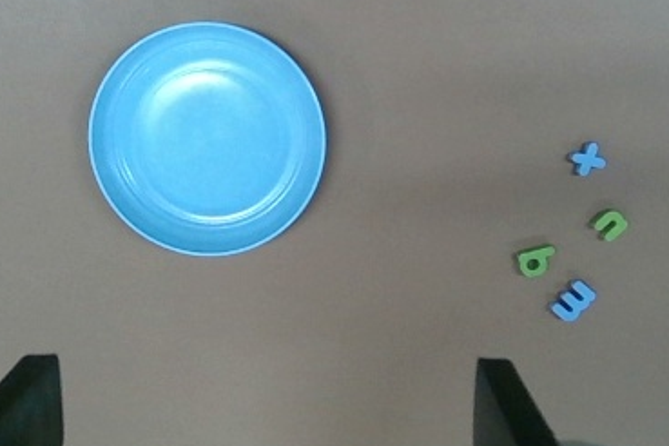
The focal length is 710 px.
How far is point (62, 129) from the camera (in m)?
0.614
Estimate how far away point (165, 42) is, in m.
0.588
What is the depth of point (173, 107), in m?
0.606
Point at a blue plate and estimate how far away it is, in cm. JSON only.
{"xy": [207, 133], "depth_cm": 61.0}
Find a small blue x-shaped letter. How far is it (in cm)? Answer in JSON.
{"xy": [586, 160], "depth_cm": 61.4}
